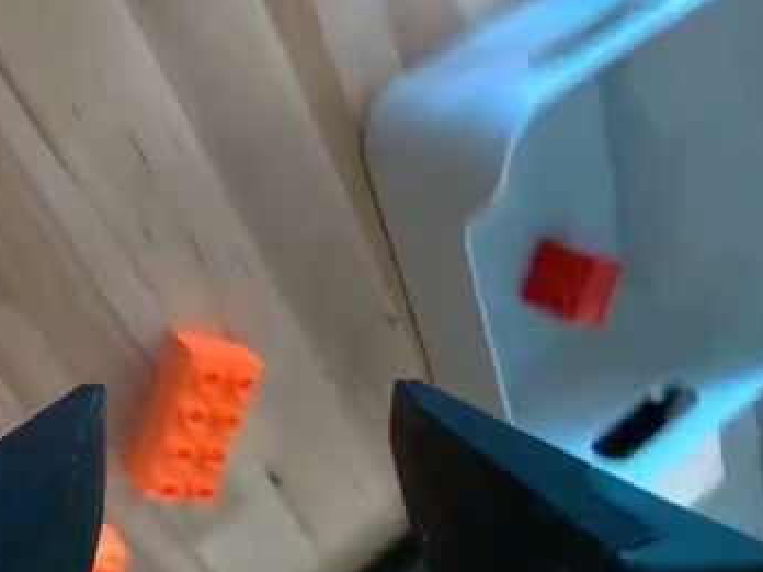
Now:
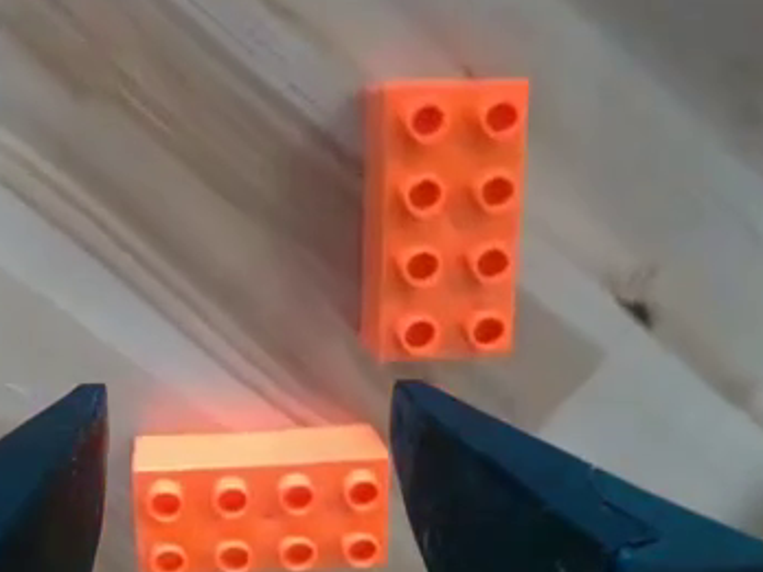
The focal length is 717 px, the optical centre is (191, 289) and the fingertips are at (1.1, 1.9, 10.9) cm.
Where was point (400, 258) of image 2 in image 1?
[173, 447]
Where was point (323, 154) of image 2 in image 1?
[139, 364]
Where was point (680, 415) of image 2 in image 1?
[277, 537]
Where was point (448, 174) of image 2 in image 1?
[210, 408]
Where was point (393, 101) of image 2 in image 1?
[196, 360]
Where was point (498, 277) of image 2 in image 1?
[218, 467]
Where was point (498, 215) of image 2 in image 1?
[228, 435]
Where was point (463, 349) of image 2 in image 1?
[188, 500]
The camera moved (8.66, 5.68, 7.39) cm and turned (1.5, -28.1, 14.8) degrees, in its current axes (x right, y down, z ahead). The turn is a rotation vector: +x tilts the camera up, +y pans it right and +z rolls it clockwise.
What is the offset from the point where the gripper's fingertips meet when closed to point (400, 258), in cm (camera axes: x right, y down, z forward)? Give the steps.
Match in image 1: (173, 447)
Lens distortion: small
Without the rotation = (173, 447) rotated by (-1.5, 28.1, -14.8) degrees = (601, 439)
Disparity in x = 601 - 400 = 201 px
Pixels from centre = 601 - 191 = 410 px
Depth = (focal length * move right - pixels from centre * move ahead) / disparity = (717 * 8.66 - 410 * 7.39) / 201 = (6209.22 - 3029.9) / 201 = 3179.32 / 201 = 15.8 cm
Right of the camera = (x - centre x) * depth / focal length = (400 - 191) * 15.8 / 717 = 4.6 cm
Down from the camera = (y - centre y) * depth / focal length = (258 - 289) * 15.8 / 717 = -0.7 cm
From the fingertips = (right, down, depth) - fingertips = (4.6, -0.7, 15.8) - (1.1, 1.9, 10.9) = (3.5, -2.6, 4.9) cm
Between the fingers? no
